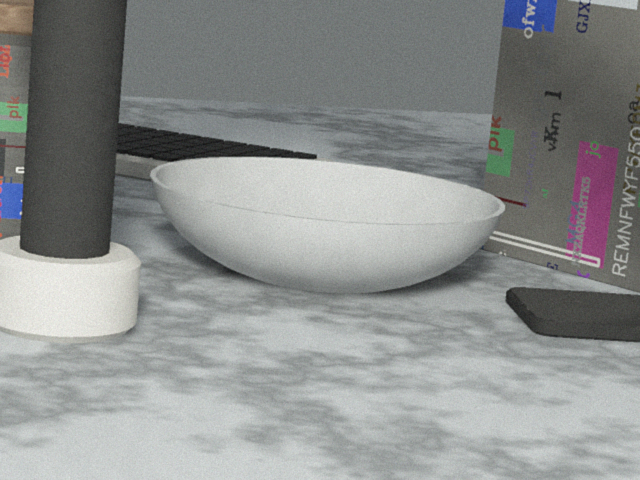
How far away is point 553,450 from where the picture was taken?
649 millimetres

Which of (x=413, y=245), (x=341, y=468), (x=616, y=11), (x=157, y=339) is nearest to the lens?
(x=341, y=468)

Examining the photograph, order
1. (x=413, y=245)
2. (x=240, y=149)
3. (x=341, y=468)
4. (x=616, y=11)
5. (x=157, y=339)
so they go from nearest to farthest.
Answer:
(x=341, y=468), (x=157, y=339), (x=413, y=245), (x=616, y=11), (x=240, y=149)

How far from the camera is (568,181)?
3.192ft

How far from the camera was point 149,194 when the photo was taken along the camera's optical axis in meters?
1.101

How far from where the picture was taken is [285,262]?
32.79 inches

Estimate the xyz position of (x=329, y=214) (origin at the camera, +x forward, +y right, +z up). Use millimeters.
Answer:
(983, 6, 15)

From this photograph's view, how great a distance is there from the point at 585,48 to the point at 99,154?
13.38 inches

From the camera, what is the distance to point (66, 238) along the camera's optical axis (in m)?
0.734

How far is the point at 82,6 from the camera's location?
2.344ft

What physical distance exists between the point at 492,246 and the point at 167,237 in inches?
7.71

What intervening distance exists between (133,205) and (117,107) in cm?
32.2

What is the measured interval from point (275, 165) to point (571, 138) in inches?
6.74

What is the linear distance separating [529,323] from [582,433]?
6.39 inches

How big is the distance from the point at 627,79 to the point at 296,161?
19.6 cm

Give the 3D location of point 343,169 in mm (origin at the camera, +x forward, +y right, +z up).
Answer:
(993, 14, 41)

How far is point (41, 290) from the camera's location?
724 millimetres

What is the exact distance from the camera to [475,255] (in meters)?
1.005

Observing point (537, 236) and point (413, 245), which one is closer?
point (413, 245)

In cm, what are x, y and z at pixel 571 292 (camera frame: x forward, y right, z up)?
(89.1, 13.2, -2.8)

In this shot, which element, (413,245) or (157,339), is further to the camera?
(413,245)

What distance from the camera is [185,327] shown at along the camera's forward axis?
0.778 meters
